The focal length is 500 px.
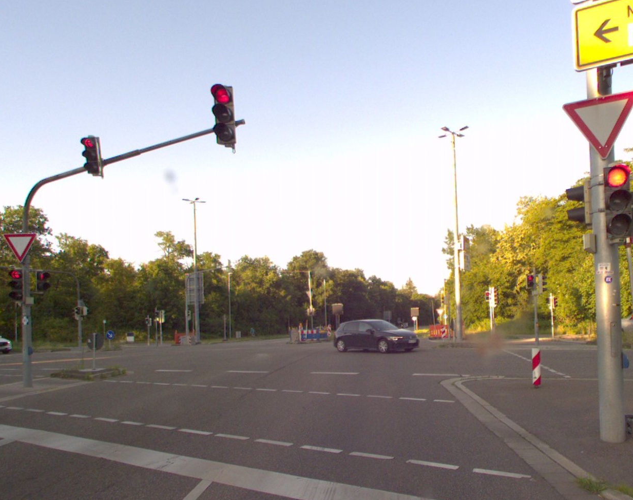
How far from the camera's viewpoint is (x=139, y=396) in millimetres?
10699

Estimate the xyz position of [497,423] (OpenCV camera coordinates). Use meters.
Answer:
(2.57, 2.43, 6.59)

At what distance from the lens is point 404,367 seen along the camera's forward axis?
46.4 ft

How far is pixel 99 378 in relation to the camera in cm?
1510

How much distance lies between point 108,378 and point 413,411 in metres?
11.2

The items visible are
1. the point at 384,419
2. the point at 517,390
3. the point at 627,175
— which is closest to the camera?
the point at 627,175

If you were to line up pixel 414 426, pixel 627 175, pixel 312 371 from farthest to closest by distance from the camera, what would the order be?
1. pixel 312 371
2. pixel 414 426
3. pixel 627 175

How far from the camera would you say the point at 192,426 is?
723 centimetres

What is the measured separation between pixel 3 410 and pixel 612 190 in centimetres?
1053

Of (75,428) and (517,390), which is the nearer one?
(75,428)

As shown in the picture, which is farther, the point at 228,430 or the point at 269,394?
the point at 269,394

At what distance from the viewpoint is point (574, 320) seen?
50.0 meters

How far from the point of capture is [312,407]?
8459 millimetres

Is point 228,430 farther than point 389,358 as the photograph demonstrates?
No

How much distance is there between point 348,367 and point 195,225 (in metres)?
40.3

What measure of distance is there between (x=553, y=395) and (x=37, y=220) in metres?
82.9

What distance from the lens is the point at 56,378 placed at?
15709 mm

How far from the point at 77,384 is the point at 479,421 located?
1143cm

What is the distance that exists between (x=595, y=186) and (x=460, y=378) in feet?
22.8

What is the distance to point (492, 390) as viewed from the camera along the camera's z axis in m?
9.41

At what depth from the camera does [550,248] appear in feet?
171

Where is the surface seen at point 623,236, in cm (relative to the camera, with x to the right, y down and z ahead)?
(350, -15, 539)

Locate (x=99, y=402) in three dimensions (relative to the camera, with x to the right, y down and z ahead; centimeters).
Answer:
(-434, 307, 1024)
